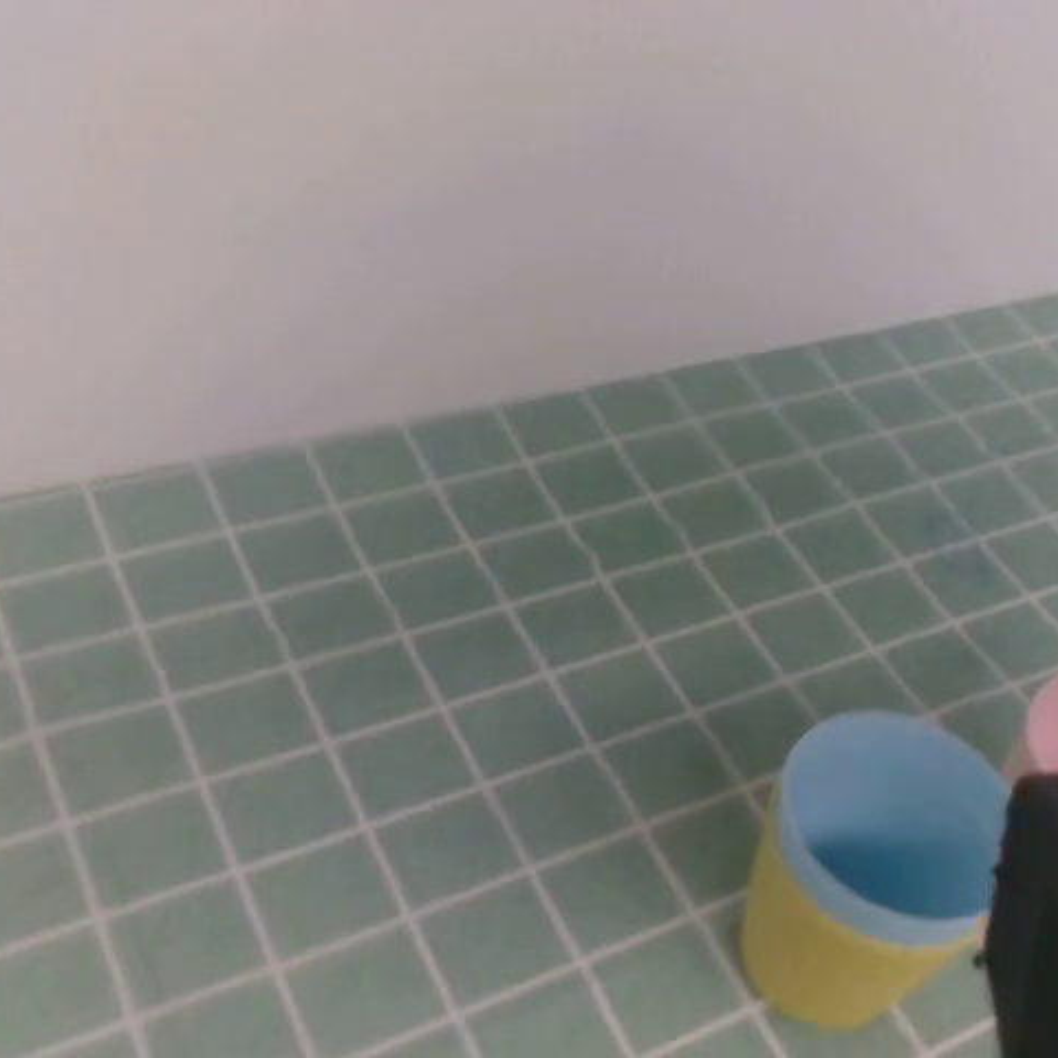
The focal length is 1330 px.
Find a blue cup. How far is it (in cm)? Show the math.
Pixel: (893, 810)
Edges: (869, 936), (905, 717)
Apparent size = sqrt((905 - 869)**2 + (936 - 717)**2) = 222 px
Physical size ~ 6.5 cm
Depth = focal length * physical size / apparent size = 1330 * 6.5 / 222 = 38.9 cm
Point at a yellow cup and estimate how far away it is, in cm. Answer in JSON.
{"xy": [814, 968], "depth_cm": 40.5}
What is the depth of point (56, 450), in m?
0.527
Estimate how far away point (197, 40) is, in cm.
43.3
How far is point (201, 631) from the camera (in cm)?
50.4
